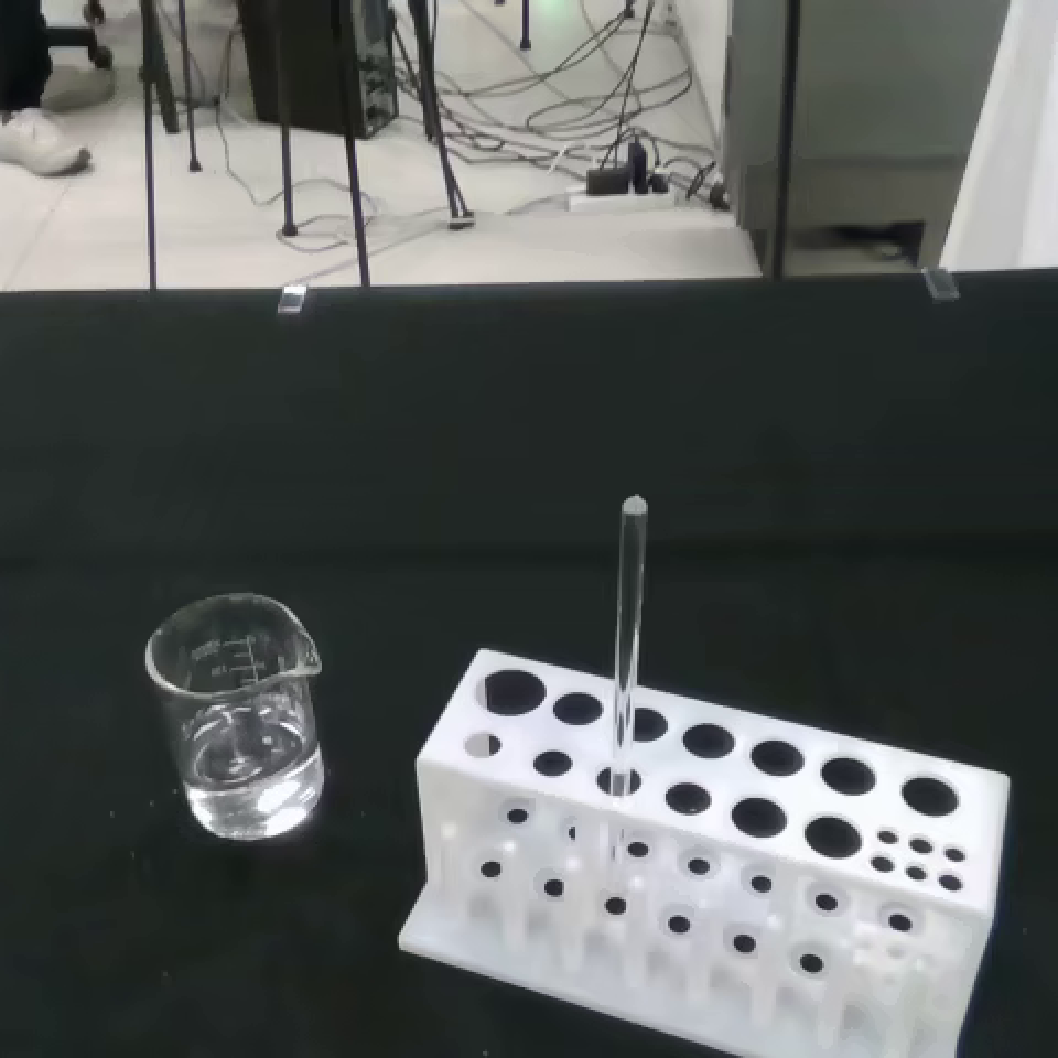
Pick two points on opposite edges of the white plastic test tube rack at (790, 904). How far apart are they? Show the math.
Actual span ≈ 22.5 cm
Opposite edges: (422, 806), (984, 941)
Span in the image = √((984 − 422)² + (941 − 806)²) = 578 px
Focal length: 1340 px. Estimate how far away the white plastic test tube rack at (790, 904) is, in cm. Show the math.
Distance = focal length × actual span ÷ span in the image = 1340 × 22.5 ÷ 578 = 52.2 cm
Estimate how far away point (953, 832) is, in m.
0.514
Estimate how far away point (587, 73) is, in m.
3.497
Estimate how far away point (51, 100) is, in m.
3.341
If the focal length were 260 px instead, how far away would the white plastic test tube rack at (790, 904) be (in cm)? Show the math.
Distance = focal length × actual span ÷ span in the image = 260 × 22.5 ÷ 578 = 10.1 cm
